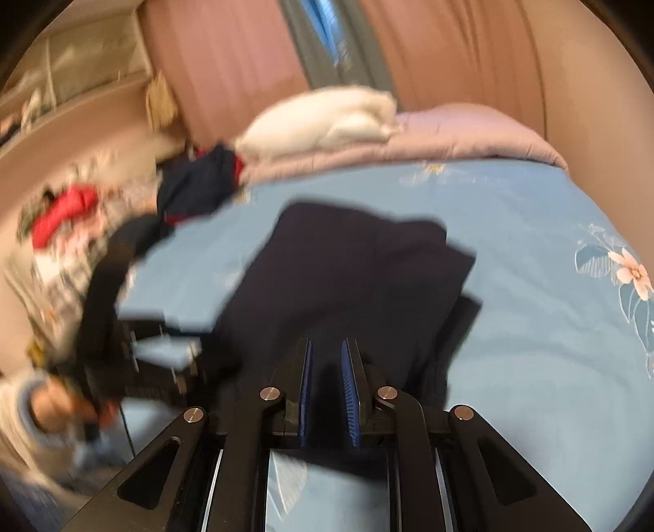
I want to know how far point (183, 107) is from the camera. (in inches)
Estimated at 46.4 inches.
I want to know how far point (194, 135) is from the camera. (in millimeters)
Around 1339 millimeters.
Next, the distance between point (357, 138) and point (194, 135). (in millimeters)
About 1375 millimeters.
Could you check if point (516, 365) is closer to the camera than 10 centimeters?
No
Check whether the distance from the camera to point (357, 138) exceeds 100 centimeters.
No
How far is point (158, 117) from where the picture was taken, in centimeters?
Looks like 113.5 centimeters.
